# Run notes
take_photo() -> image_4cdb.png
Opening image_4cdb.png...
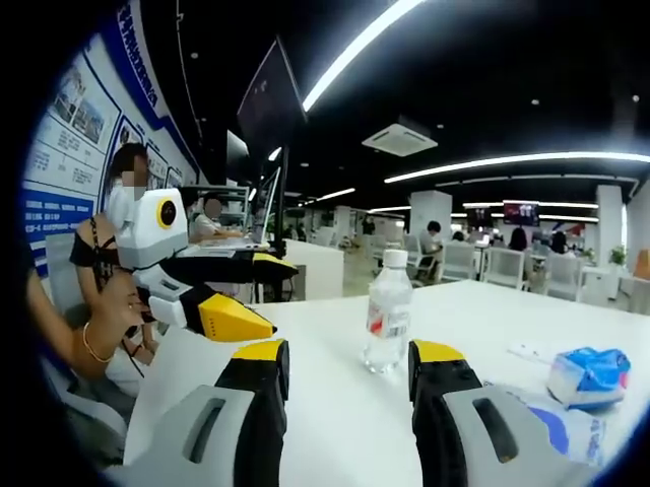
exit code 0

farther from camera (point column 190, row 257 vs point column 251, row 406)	point column 190, row 257
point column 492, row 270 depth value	79.9 inches
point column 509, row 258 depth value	71.7 inches
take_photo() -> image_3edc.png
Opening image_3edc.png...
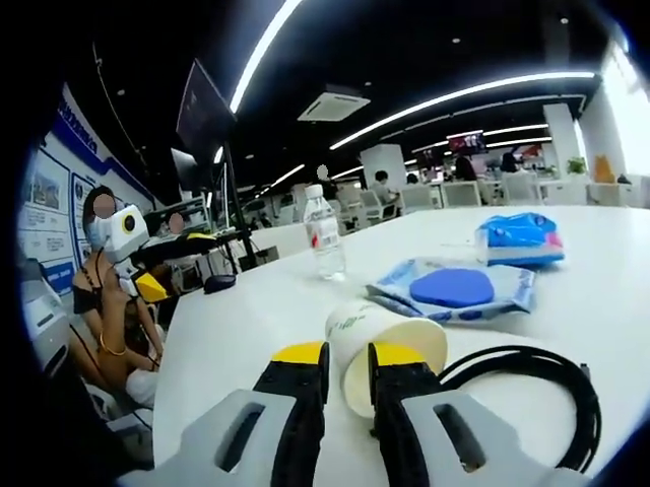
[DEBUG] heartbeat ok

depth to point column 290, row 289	16.2 inches
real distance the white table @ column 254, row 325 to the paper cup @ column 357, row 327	9.0 inches
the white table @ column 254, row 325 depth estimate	11.3 inches
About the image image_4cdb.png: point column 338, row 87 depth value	86.0 inches
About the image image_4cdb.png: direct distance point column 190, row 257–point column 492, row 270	102.5 inches
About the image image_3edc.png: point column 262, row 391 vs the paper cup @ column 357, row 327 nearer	point column 262, row 391
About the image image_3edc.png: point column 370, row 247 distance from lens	23.7 inches
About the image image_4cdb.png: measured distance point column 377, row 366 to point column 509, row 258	90.2 inches
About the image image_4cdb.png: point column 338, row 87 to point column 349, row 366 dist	114.0 inches
